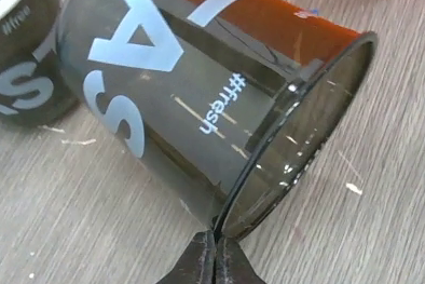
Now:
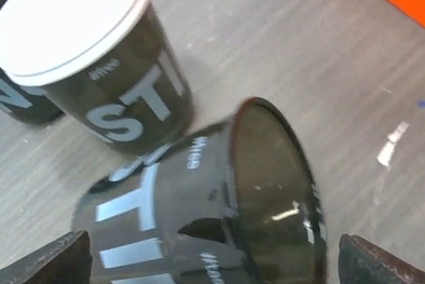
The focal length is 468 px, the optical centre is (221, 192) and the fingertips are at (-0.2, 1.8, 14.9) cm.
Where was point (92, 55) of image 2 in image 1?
[7, 3]
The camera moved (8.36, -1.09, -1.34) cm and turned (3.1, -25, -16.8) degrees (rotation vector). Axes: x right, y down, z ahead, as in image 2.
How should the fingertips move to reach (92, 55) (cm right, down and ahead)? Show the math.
Match in image 1: (7, 3)
Lens distortion: small
With the camera's turn undone = (7, 3) rotated by (-3.1, 25, 16.8) degrees = (277, 23)
Shift in x = 277 - 92 = 185 px
Pixels from centre = 277 - 221 = 56 px
Depth = (focal length · move right - pixels from centre · move ahead) / shift = (468 · 8.36 - 56 · (-1.34)) / 185 = (3912.48 - (-75.04)) / 185 = 3987.52 / 185 = 21.6 cm
Right of the camera = (x - centre x) · depth / focal length = (92 - 221) · 21.6 / 468 = -6.0 cm
Down from the camera = (y - centre y) · depth / focal length = (55 - 192) · 21.6 / 468 = -6.3 cm
From the fingertips = (right, down, depth) - fingertips = (-6.0, -6.3, 21.6) - (-0.2, 1.8, 14.9) = (-5.8, -8.1, 6.7) cm
Between the fingers? no
